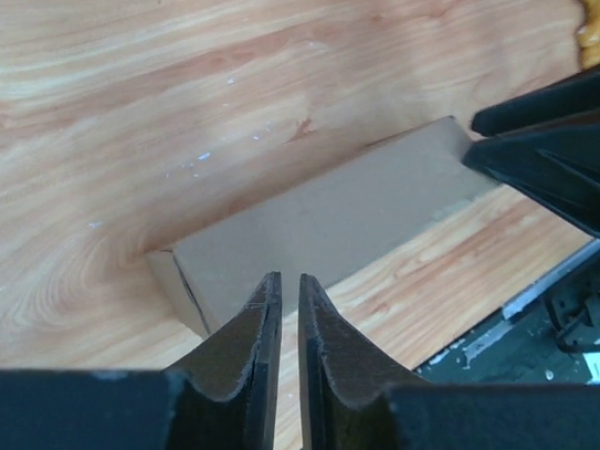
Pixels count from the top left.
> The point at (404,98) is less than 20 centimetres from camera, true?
No.
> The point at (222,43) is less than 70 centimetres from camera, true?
Yes.
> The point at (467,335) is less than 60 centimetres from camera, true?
Yes.
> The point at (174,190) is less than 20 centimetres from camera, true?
No.
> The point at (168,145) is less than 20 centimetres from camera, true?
No.
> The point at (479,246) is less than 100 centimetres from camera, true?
Yes.
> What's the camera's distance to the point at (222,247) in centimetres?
21.0 centimetres.
